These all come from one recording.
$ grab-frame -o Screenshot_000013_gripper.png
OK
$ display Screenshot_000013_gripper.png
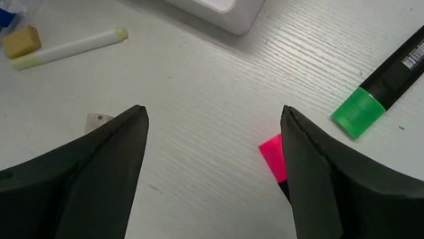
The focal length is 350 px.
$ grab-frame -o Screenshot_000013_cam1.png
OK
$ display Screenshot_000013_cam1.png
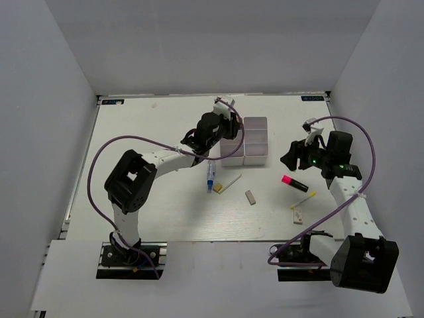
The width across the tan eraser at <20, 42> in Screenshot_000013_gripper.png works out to 25 mm.
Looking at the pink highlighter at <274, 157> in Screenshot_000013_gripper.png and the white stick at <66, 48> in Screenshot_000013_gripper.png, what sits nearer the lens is the pink highlighter.
